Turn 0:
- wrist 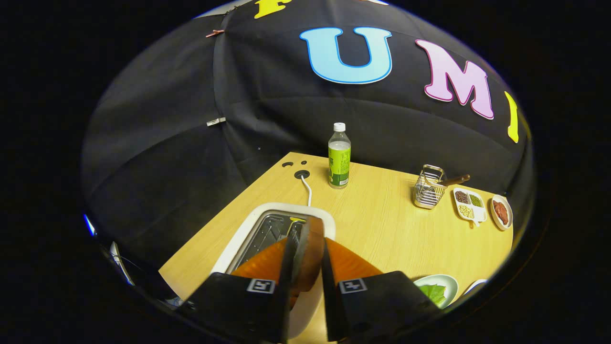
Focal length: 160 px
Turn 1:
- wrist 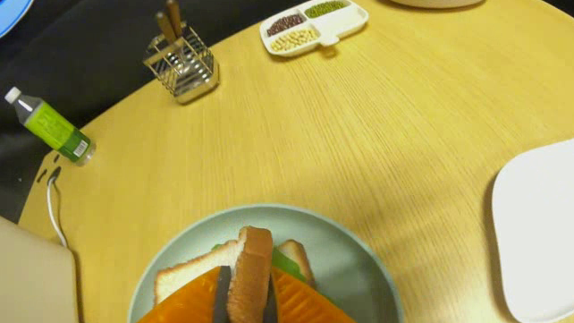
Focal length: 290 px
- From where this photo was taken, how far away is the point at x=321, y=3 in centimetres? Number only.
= 41.5
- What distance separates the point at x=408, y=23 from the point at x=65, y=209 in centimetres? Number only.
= 60.3
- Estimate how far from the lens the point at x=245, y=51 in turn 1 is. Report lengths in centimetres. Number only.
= 44.8
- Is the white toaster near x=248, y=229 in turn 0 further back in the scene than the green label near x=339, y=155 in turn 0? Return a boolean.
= False
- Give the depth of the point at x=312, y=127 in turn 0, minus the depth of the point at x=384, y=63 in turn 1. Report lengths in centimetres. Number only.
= 29.7
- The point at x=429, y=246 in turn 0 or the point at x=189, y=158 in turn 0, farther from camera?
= point at x=189, y=158 in turn 0
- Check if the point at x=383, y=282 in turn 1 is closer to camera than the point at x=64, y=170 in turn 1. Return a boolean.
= True
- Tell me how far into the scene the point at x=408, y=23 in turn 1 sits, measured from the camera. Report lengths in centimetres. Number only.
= 32.4
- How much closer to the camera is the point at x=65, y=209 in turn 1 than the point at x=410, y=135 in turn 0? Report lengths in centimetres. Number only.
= 7.2
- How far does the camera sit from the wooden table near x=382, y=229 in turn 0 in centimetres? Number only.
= 32.4
